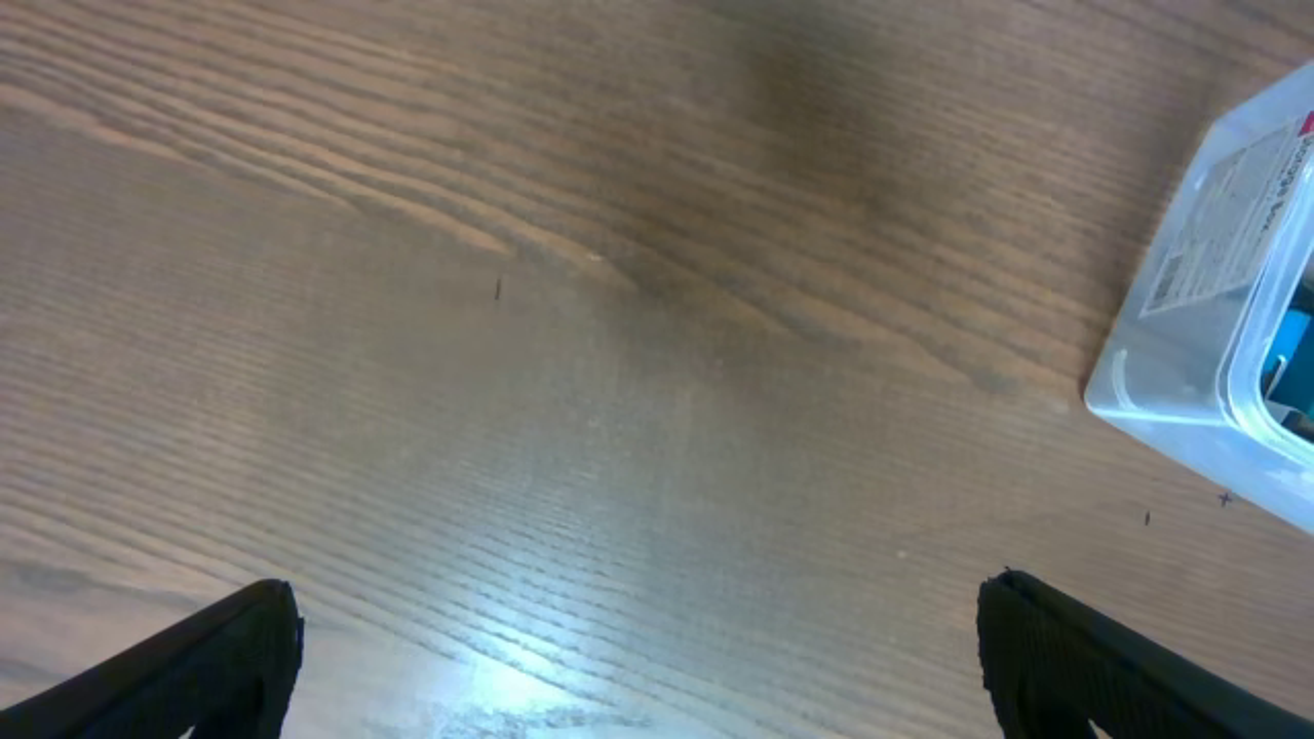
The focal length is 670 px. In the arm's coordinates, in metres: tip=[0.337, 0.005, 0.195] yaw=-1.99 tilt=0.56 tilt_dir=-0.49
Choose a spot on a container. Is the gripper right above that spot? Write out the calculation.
Container: at (1193, 362)
Spot straight below the gripper: (636, 495)
Gap right in the image ≈ 0.204 m
Gap up in the image ≈ 0.056 m
Image right, in the arm's axes = (cos(yaw), sin(yaw)) = (cos(-1.99), sin(-1.99)) = (-0.407, -0.913)
Image up, in the arm's axes = (-sin(yaw), cos(yaw)) = (0.913, -0.407)
Move = gap right × image right + gap up × image up = 0.204 × (-0.407, -0.913) + 0.056 × (0.913, -0.407) = (-0.032, -0.209) m
Goal = tip + move = (0.337, 0.005) + (-0.032, -0.209) = (0.305, -0.204) m
Length of the move = √((-0.032)² + (-0.209)²) = 0.211 m
Lined up (within 0.02 m)? 0.211 ≥ 0.02, so no
